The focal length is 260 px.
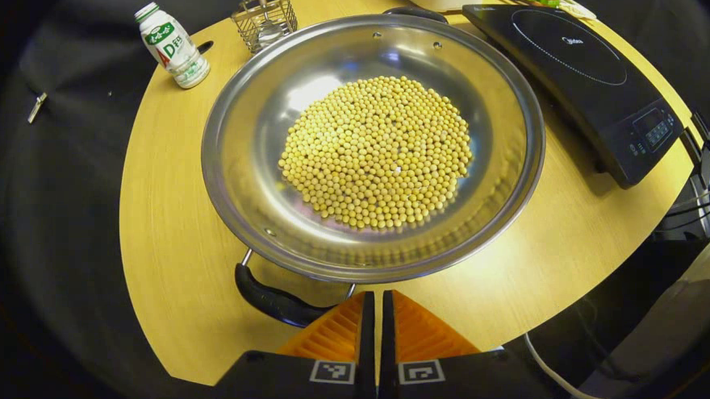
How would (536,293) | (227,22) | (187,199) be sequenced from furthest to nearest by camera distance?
1. (227,22)
2. (187,199)
3. (536,293)

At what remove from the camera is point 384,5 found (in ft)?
1.17

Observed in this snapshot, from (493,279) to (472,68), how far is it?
8.86 inches

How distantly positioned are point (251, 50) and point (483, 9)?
365mm

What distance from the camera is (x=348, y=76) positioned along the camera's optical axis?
25.2 centimetres

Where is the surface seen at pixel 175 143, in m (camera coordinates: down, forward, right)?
(-0.082, 0.298, -0.260)

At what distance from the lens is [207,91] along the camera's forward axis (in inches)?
13.00

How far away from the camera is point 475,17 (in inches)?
9.50

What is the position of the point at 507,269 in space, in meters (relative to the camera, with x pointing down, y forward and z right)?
(0.074, 0.191, 0.132)

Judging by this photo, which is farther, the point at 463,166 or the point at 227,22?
the point at 227,22

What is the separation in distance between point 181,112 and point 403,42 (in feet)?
1.14

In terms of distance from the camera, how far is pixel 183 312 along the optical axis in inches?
8.45

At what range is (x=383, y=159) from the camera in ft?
0.73

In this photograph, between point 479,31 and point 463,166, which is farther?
point 479,31

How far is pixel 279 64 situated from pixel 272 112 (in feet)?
0.19

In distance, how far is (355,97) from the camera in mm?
247

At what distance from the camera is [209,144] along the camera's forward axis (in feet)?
0.63

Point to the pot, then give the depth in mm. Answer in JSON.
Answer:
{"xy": [373, 147], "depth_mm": 228}
